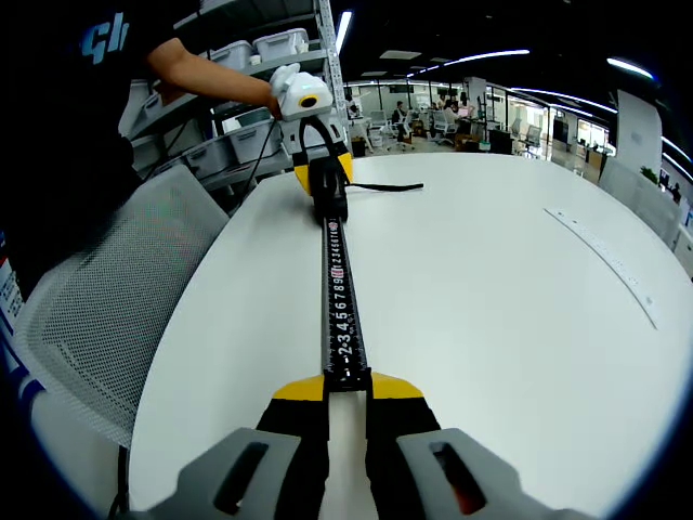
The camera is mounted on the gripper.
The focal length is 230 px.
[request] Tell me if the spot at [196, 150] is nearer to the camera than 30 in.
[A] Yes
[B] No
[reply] B
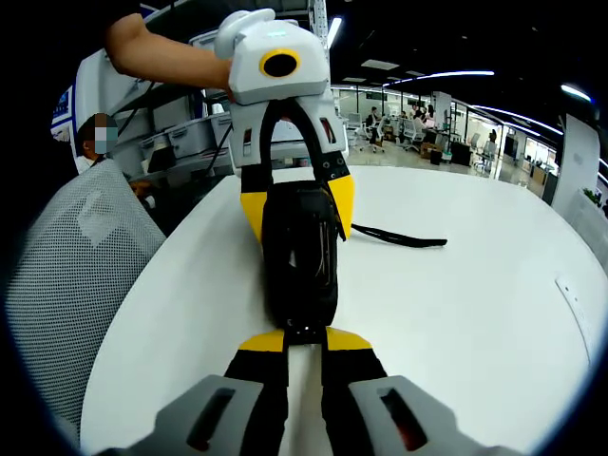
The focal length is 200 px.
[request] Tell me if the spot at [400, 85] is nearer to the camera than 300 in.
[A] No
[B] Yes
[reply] B
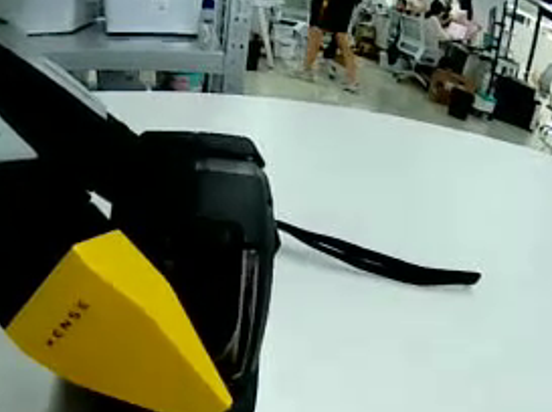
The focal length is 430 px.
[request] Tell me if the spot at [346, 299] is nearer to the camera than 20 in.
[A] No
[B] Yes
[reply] B
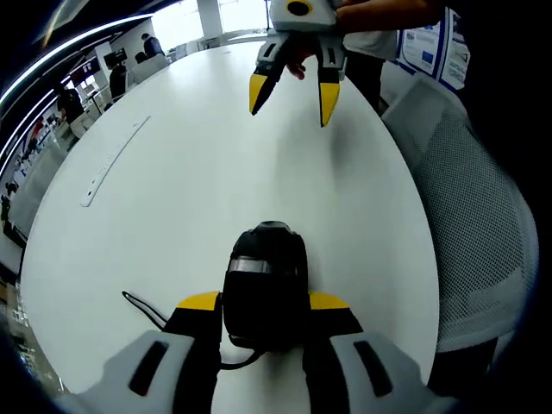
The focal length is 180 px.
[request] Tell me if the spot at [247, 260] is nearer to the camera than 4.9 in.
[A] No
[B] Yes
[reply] B
